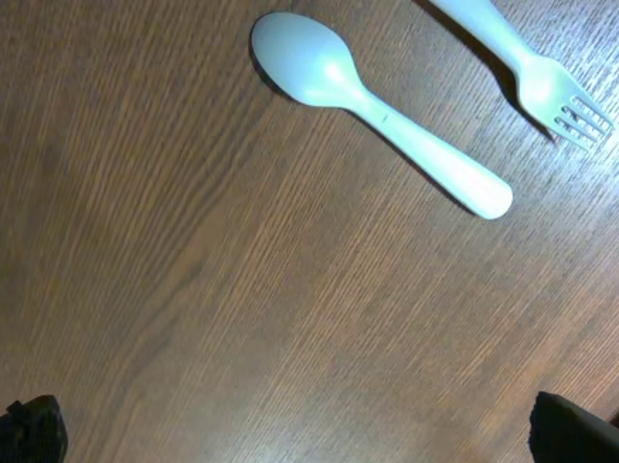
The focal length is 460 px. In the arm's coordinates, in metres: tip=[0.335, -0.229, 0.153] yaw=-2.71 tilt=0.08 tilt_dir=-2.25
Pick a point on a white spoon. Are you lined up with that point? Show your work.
White spoon: at (305, 57)
Where the gripper would land: (265, 202)
Gap right in the image ≈ 0.019 m
Gap up in the image ≈ 0.072 m
Image right, in the arm's axes = (cos(yaw), sin(yaw)) = (cos(-2.71), sin(-2.71)) = (-0.908, -0.418)
Image up, in the arm's axes = (-sin(yaw), cos(yaw)) = (0.418, -0.908)
Move = gap right · image right + gap up · image up = 0.019 · (-0.908, -0.418) + 0.072 · (0.418, -0.908) = (0.013, -0.073) m
Goal = tip + move = (0.335, -0.229) + (0.013, -0.073) = (0.348, -0.302) m
Distance to move = √(0.013² + (-0.073)²) = 0.074 m
Lined up (within 0.02 m)? 0.074 ≥ 0.02, so no
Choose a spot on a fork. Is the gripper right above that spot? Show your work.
Fork: at (555, 101)
Where the gripper would land: (265, 202)
Gap right in the image ≈ 0.145 m
Gap up in the image ≈ 0.053 m
Image right, in the arm's axes = (cos(yaw), sin(yaw)) = (cos(-2.71), sin(-2.71)) = (-0.908, -0.418)
Image up, in the arm's axes = (-sin(yaw), cos(yaw)) = (0.418, -0.908)
Move = gap right · image right + gap up · image up = 0.145 · (-0.908, -0.418) + 0.053 · (0.418, -0.908) = (-0.110, -0.109) m
Goal = tip + move = (0.335, -0.229) + (-0.110, -0.109) = (0.225, -0.338) m
Distance to move = √((-0.110)² + (-0.109)²) = 0.155 m
Lined up (within 0.02 m)? 0.155 ≥ 0.02, so no
